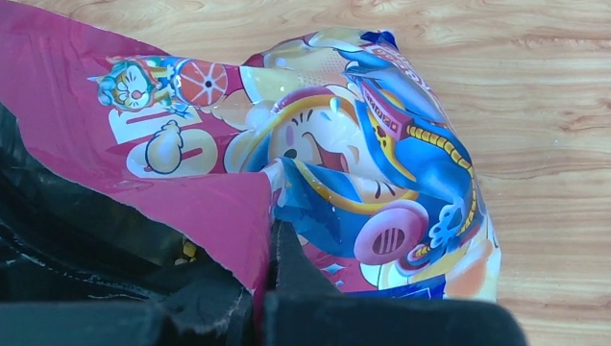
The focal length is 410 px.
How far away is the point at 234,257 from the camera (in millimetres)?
94

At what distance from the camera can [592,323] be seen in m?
0.382

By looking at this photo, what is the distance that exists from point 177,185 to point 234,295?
44 millimetres

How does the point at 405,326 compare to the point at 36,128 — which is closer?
the point at 405,326

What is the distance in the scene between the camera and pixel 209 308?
0.232 feet

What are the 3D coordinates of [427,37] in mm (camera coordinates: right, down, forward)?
(119, -133, 412)

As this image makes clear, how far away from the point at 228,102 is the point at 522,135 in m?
0.332

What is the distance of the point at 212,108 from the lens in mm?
162

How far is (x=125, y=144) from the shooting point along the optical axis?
145 mm

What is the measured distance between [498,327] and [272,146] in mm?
134

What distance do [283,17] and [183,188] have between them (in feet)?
1.151

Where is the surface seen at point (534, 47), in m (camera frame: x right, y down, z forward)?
(0.218, -0.120, 0.406)

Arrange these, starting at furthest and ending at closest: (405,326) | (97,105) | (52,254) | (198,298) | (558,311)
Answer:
(558,311) → (97,105) → (52,254) → (198,298) → (405,326)

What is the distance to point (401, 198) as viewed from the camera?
0.174 metres

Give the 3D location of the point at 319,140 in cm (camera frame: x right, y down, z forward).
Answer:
(0.5, -1.3, 17.2)

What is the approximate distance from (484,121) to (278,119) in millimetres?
299

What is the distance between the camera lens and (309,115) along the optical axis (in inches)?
6.81

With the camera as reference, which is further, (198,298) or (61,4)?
(61,4)

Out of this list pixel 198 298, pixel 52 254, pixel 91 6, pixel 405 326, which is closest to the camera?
pixel 405 326

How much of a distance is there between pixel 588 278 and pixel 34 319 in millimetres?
459

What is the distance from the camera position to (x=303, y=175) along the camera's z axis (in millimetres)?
158

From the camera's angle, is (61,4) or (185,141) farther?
(61,4)

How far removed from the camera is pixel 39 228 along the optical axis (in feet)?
0.412
